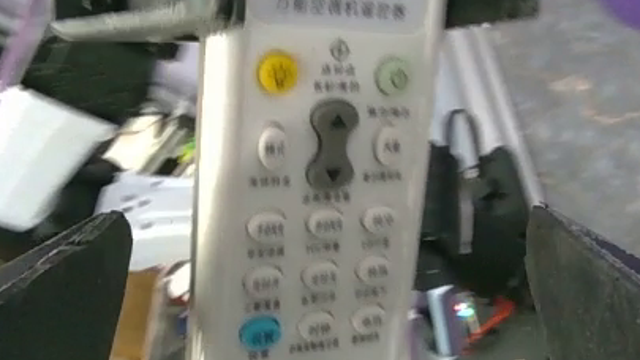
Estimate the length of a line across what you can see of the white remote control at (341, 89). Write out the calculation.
Actual size ≈ 4.6 cm
Endpoints: (201, 82), (433, 94)
Size in the image = √((433 − 201)² + (94 − 82)²) = 232 px
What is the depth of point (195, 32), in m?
0.122
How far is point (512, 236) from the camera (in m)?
0.500
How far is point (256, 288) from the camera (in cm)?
13.0
